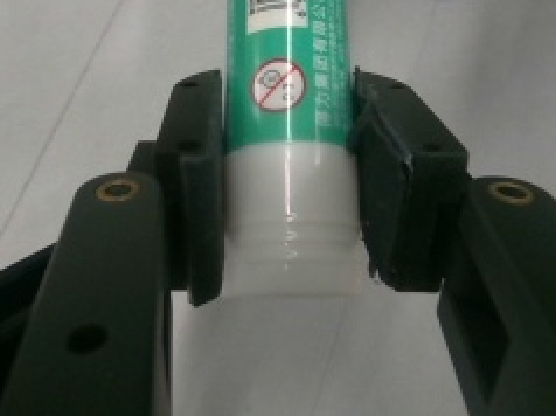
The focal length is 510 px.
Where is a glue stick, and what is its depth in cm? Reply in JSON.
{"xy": [290, 197], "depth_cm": 7.7}
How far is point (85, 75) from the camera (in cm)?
14.7
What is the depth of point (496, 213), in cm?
6.7
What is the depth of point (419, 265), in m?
0.075
